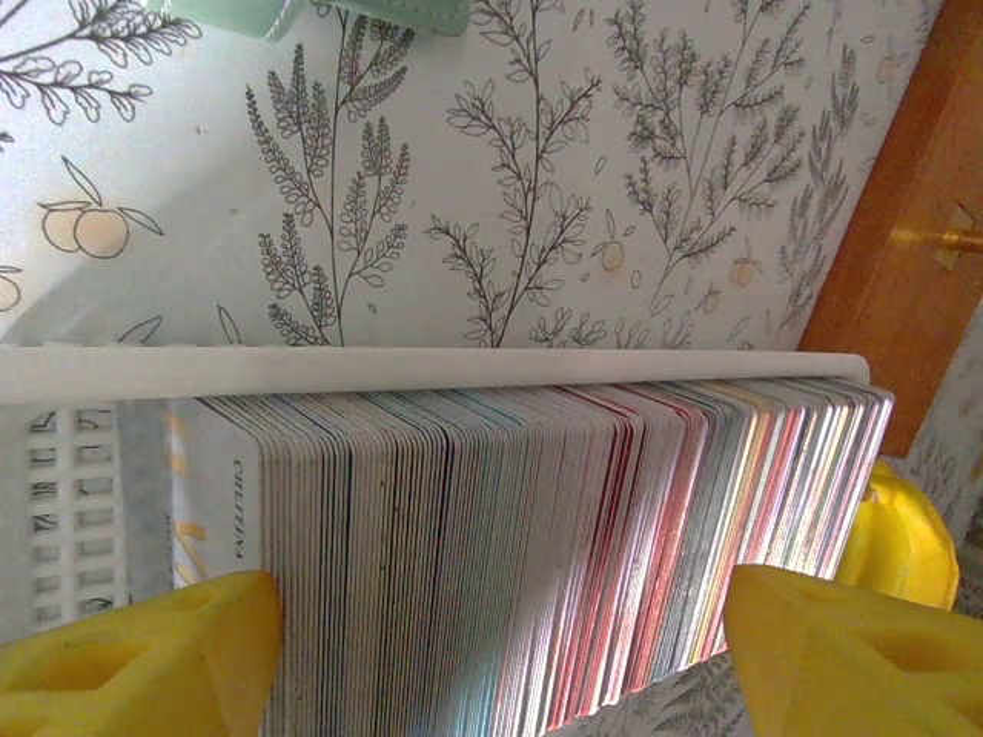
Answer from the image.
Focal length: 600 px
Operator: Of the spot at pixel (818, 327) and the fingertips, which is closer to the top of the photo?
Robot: the spot at pixel (818, 327)
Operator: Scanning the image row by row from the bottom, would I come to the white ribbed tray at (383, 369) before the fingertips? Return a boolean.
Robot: false
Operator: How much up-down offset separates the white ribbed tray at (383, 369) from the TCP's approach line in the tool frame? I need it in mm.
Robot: 26 millimetres up
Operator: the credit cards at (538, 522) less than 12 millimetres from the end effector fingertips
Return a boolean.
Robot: false
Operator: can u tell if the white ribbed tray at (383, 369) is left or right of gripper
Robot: left
